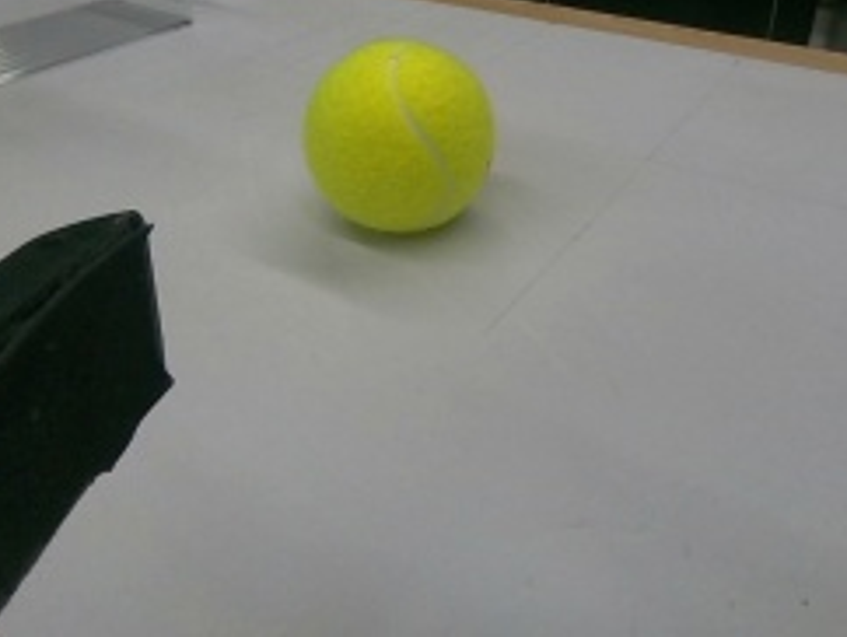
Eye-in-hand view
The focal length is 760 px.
A gripper closing on the tennis ball @ (x=400, y=120) needs an opening of about 2.4 inches.
From the lens, the tennis ball @ (x=400, y=120) is about 9.2 inches away.
